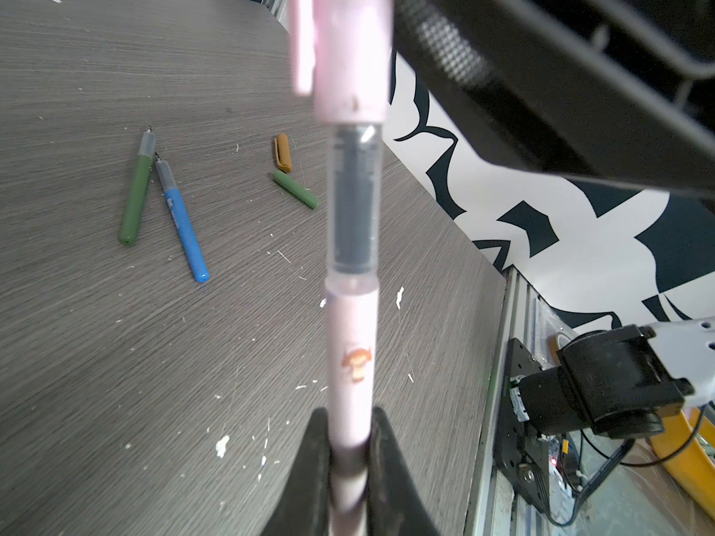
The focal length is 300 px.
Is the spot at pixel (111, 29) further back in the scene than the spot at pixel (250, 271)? yes
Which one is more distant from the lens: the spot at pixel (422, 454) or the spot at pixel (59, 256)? Probably the spot at pixel (422, 454).
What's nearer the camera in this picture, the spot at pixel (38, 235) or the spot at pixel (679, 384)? The spot at pixel (38, 235) is nearer the lens.
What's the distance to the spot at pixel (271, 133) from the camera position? Its depth is about 0.38 metres.
